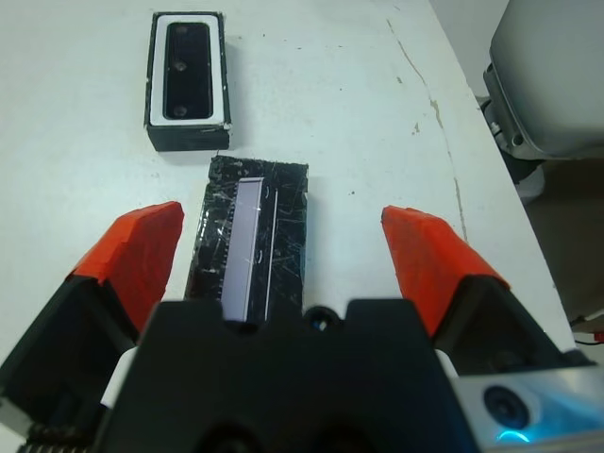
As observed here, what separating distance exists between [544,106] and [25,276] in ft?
1.158

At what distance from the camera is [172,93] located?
6.83 inches

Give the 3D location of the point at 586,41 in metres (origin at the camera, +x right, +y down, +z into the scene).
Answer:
(0.200, -0.129, 0.174)

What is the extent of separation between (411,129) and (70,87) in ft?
0.806

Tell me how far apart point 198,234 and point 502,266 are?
0.181 m

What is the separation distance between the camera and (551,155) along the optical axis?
0.724ft

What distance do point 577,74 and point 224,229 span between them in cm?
25.6

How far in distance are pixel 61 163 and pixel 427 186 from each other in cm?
23.4

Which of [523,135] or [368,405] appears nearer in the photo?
[368,405]

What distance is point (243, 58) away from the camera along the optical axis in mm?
221

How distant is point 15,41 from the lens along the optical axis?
0.209 metres

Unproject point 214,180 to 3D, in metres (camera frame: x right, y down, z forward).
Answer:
(-0.036, -0.030, 0.149)

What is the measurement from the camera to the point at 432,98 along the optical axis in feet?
0.730

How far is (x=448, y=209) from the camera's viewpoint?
0.186m

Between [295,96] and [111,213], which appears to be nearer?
[111,213]

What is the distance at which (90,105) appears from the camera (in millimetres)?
192

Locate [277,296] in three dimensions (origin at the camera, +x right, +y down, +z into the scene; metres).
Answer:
(-0.003, 0.027, 0.127)

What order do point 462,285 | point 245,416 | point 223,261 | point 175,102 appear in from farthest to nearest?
point 175,102 → point 223,261 → point 462,285 → point 245,416

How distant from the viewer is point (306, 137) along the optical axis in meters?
0.198

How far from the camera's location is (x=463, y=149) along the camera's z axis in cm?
20.6

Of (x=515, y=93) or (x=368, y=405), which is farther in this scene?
(x=515, y=93)

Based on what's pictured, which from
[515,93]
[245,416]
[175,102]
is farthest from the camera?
[515,93]
